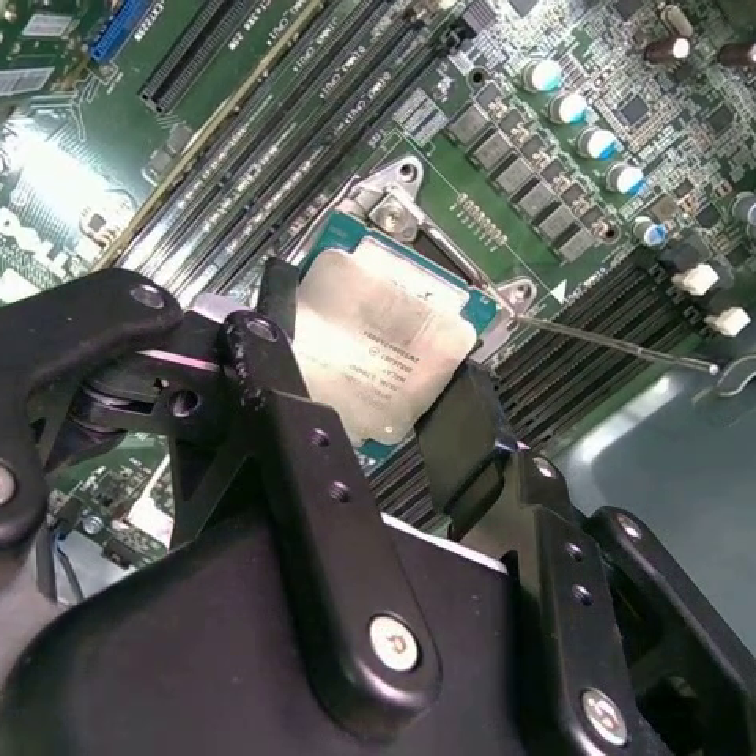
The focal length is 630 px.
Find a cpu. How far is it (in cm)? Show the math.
Position in the image: (394, 355)
Edges: (300, 266), (441, 392)
Size in the image = sqrt((441 - 300)^2 + (392 - 266)^2) = 189 px
Real size ≈ 4.5 cm
Depth = focal length * real size / size in the image = 630 * 4.5 / 189 = 15.0 cm
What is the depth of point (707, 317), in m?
0.203
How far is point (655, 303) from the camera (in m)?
0.210
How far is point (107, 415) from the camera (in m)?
0.099
